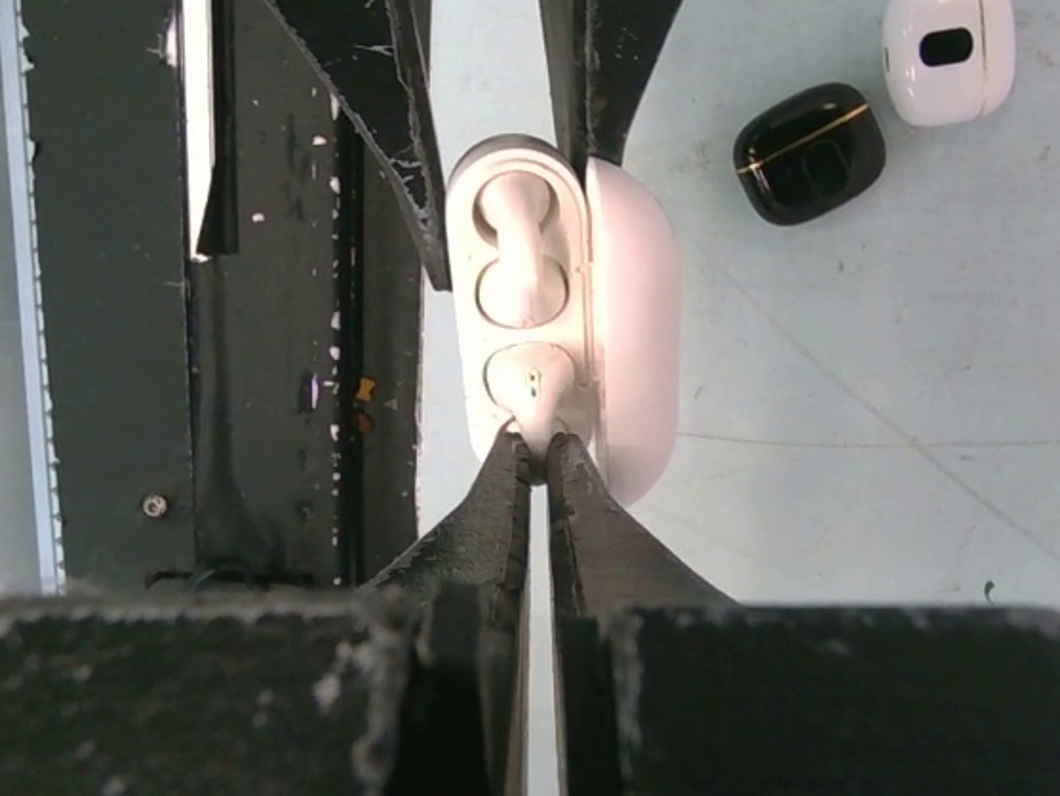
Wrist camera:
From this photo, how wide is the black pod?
5.2cm
